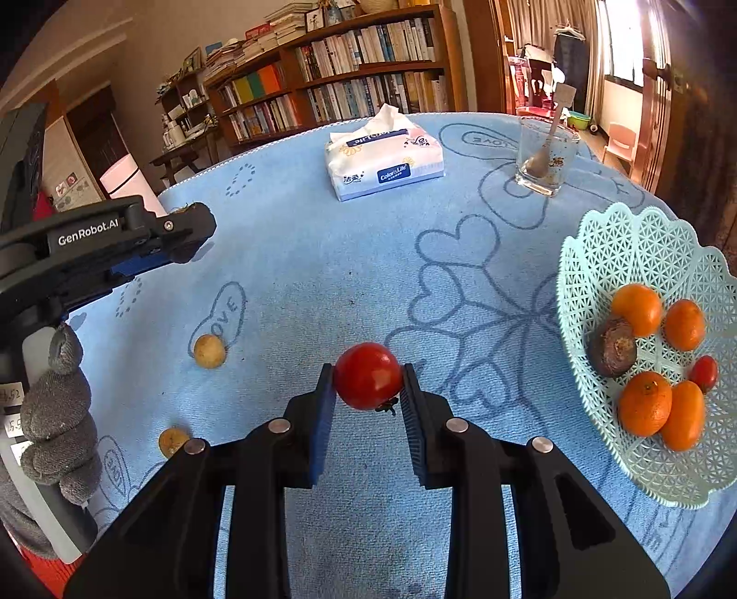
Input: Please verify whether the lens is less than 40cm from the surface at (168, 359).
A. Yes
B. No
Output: A. Yes
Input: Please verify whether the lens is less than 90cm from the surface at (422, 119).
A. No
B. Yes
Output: B. Yes
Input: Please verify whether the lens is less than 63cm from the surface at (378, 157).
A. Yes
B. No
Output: A. Yes
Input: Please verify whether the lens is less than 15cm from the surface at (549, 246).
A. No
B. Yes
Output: A. No
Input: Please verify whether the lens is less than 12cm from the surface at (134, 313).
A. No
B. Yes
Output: A. No
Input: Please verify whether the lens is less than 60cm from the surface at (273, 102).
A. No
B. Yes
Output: A. No
